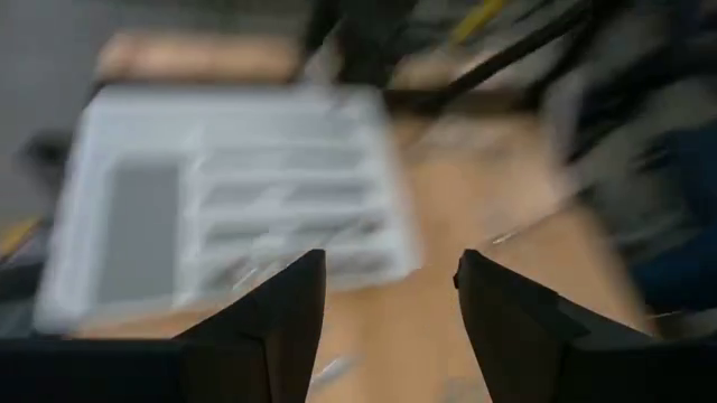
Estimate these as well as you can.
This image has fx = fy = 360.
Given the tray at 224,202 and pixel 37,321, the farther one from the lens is the tray at 224,202.
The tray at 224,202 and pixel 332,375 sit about 247 mm from each other.
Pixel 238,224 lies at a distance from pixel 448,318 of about 294 mm.
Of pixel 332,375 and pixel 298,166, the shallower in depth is pixel 332,375.
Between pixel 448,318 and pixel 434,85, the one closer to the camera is pixel 448,318.
